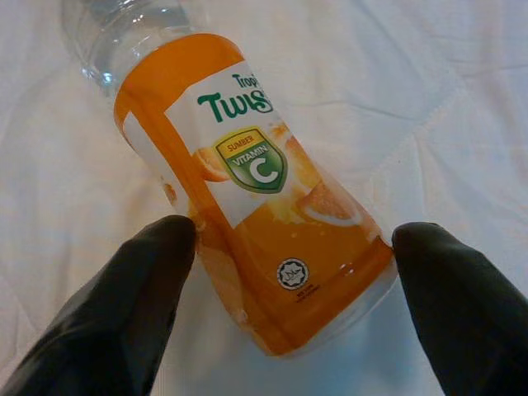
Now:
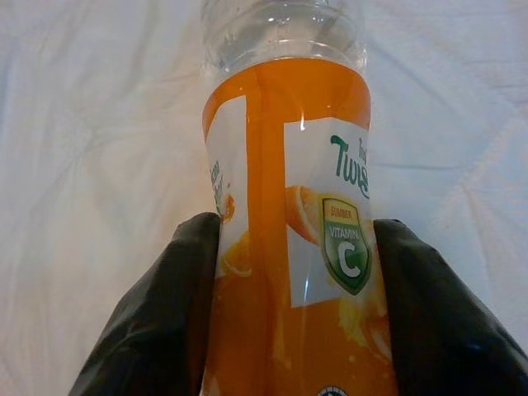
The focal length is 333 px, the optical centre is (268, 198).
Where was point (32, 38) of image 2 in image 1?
out of view
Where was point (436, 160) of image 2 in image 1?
[397, 110]
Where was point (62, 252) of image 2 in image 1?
[32, 149]
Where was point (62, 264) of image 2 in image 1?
[32, 161]
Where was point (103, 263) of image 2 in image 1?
[79, 164]
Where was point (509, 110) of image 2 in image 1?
[457, 79]
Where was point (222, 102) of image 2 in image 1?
moved
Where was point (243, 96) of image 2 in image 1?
moved
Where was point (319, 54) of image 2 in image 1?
moved
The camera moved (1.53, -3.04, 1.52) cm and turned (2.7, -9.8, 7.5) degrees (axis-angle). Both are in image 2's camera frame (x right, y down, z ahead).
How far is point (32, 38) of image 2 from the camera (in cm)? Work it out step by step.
In image 1: out of view, so can't triangulate
Estimated depth: about 22.1 cm
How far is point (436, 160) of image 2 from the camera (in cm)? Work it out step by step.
In image 1: (397, 110)
Lens distortion: small
With the camera's turn undone = (397, 110) rotated by (-2.7, 9.8, -7.5) degrees = (452, 99)
Disparity in y = 99 - 160 = -61 px
Pixels from centre = 99 - 198 = -99 px
Depth = (focal length * move down - pixels from centre * move ahead) / disparity = (333 * (-3.04) - (-99) * 1.52) / (-61) = (-1012.32 - (-150.48)) / (-61) = -861.84 / (-61) = 14.1 cm
